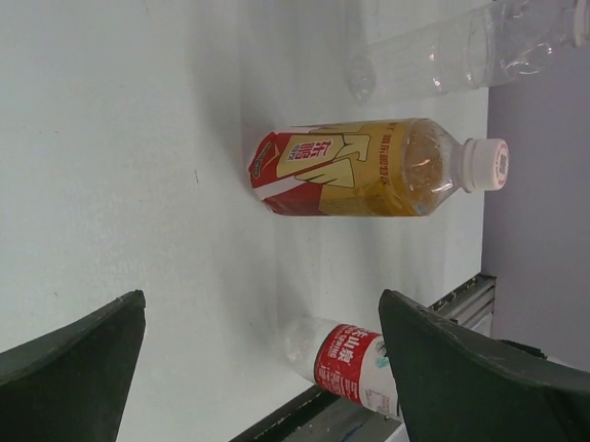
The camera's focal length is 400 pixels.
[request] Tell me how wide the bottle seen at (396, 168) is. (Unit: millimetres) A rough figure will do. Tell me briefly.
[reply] Edge to edge, the bottle seen at (396, 168) spans 64 millimetres.
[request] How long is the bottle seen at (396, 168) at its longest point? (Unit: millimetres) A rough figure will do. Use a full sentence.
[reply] At full length, the bottle seen at (396, 168) measures close to 188 millimetres.
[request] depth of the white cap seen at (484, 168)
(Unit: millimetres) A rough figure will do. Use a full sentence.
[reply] Relative to the camera, the white cap seen at (484, 168) sits at a depth of 228 millimetres.
